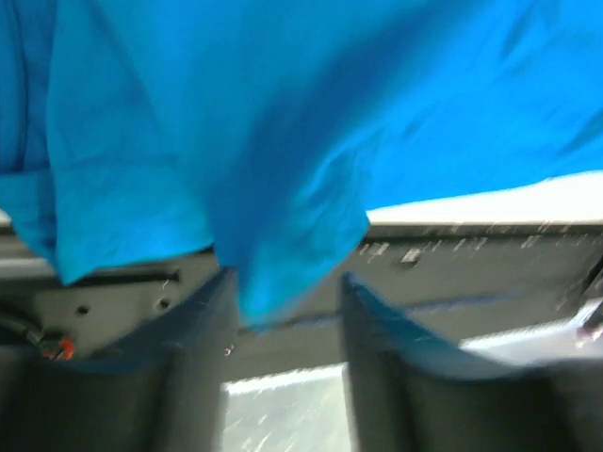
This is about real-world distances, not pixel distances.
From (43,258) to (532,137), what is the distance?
0.965ft

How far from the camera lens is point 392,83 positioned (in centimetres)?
19.6

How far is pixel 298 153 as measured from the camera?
0.199m

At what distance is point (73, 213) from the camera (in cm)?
17.1

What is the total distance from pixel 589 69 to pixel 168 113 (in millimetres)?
251

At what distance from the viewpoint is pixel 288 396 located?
326mm

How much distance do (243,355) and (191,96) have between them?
0.133 m

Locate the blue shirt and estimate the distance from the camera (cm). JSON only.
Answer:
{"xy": [254, 113], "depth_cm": 18.8}

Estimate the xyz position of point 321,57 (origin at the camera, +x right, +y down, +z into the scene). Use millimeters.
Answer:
(9, -77, 185)

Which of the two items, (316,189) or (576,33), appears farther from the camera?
(576,33)

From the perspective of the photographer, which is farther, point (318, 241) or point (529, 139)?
point (529, 139)

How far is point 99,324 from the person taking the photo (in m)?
0.213

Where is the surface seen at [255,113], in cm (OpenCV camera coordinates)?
(-2.1, -5.2, 18.8)

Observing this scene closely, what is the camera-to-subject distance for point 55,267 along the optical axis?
7.18 inches

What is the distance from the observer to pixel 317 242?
0.215 meters

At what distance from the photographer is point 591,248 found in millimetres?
395

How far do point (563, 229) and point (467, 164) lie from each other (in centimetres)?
16.3

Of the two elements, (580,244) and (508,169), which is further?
(580,244)
